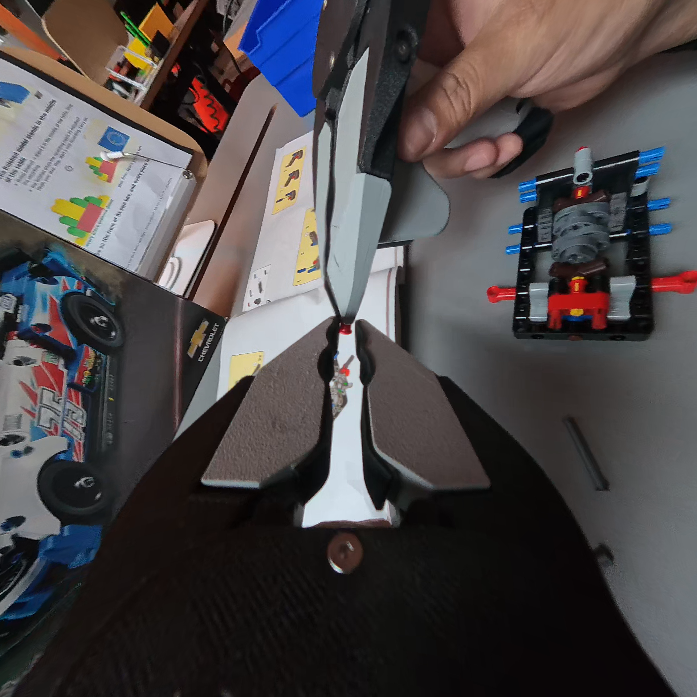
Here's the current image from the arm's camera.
<question>How far from the camera would you say the grey axle @ x=584, y=452 is? (in meters) Number only.</question>
<answer>0.134</answer>
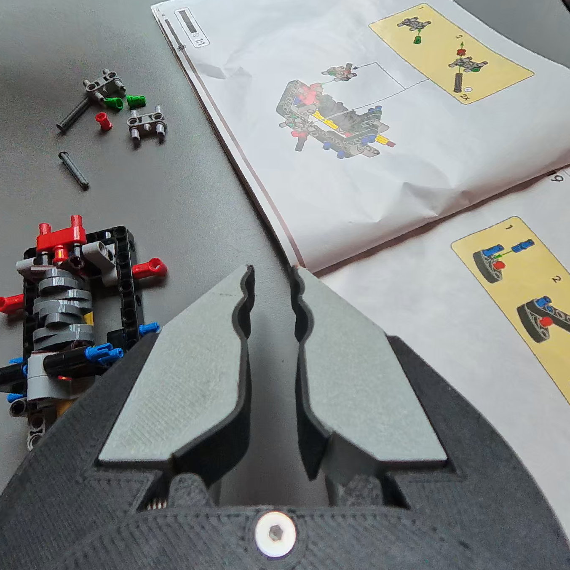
<question>How far from the camera would you say the red bush @ x=104, y=121 is? (in meters) Number only.</question>
<answer>0.218</answer>
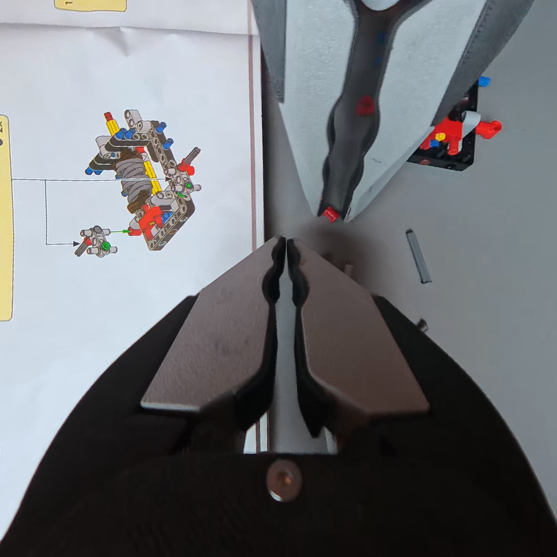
<question>How far from the camera would you say the red bush @ x=329, y=214 is? (in meters) Number only.</question>
<answer>0.170</answer>
